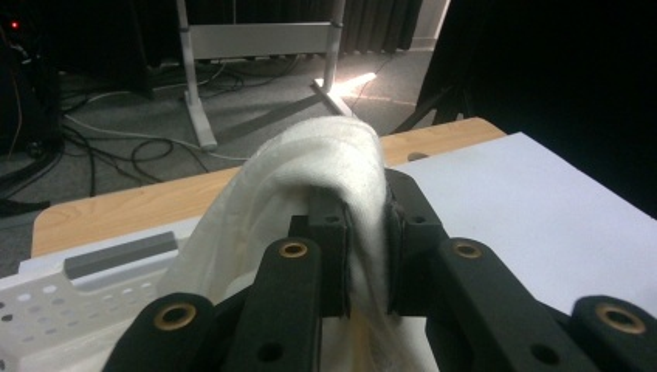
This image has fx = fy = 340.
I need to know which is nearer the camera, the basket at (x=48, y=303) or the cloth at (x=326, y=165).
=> The cloth
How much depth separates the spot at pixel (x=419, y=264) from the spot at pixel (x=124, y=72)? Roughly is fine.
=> 1.4 m
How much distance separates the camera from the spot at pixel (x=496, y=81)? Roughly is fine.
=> 1.4 m
